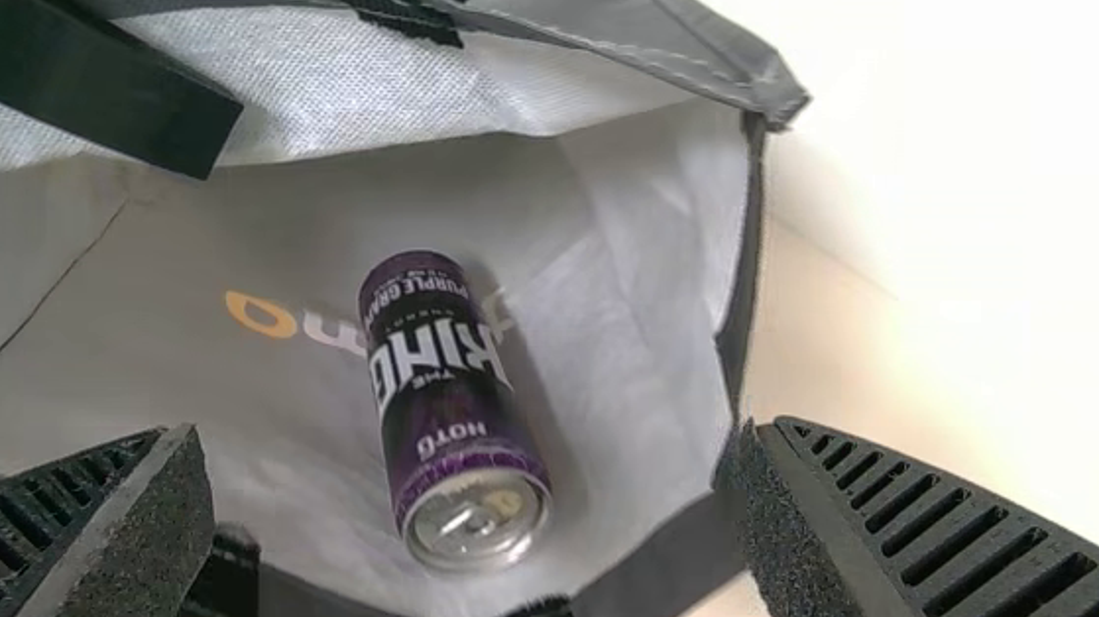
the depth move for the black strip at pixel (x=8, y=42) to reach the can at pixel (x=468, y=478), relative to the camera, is farther
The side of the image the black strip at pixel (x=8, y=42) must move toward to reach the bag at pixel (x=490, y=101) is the right.
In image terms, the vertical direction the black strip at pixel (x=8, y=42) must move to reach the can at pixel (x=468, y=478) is down.
